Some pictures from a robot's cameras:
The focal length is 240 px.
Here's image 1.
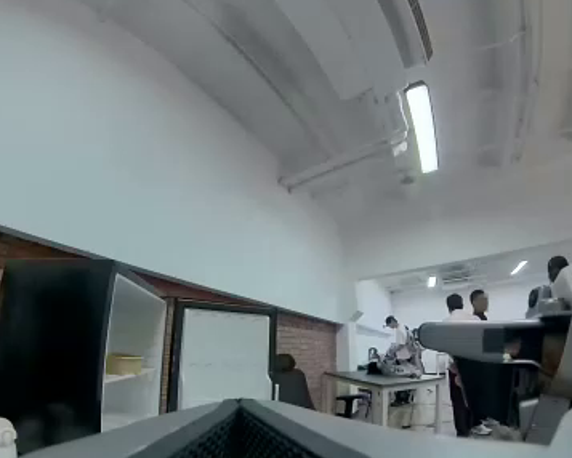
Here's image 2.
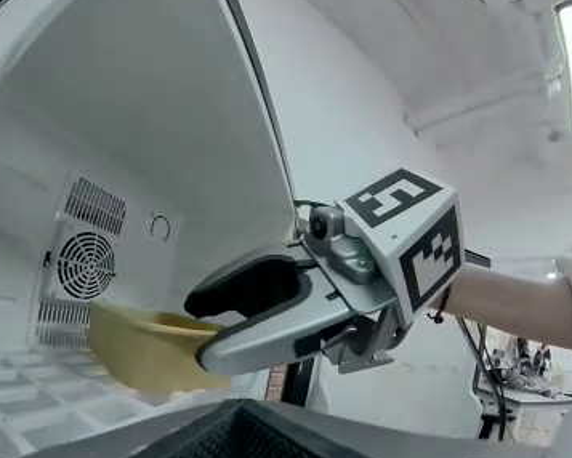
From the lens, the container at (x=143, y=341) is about 0.4 feet away.
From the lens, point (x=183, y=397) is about 0.4 feet away.
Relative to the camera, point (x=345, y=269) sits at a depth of 0.5 feet.
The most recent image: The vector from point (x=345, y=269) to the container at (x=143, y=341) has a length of 0.5 feet.
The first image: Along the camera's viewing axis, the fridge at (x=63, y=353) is 1.0 feet out.
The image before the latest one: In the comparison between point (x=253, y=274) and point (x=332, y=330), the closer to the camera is point (x=253, y=274).
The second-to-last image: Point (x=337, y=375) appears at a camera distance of 8.7 feet.
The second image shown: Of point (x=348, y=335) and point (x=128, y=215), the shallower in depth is point (x=348, y=335).
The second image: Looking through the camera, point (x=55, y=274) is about 0.6 feet away.
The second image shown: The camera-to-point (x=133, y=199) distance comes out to 1.0 feet.
